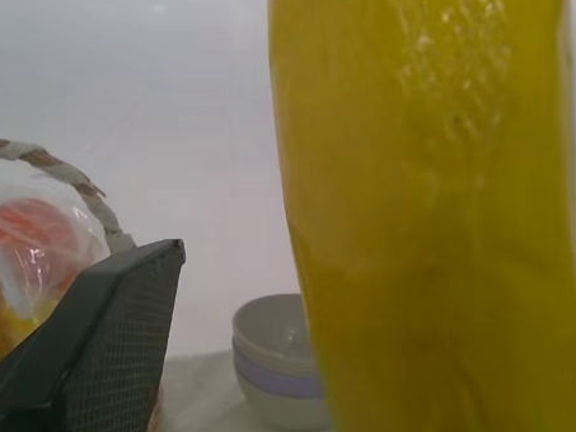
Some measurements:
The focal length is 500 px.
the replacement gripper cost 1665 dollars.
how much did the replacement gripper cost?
it cost 1665 dollars.
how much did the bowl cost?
i can't tell what the bowl cost just from the photo.
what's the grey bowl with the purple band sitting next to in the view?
it's next to the big shiny yellow object, which partly covers its right side.
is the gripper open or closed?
only one dark finger-like part is clearly visible at the left, so i can't tell for sure whether it's open or closed.
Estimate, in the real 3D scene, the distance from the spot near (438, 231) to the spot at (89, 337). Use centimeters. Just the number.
4.6
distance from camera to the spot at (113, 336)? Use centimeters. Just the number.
7.1
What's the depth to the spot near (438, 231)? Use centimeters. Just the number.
5.6
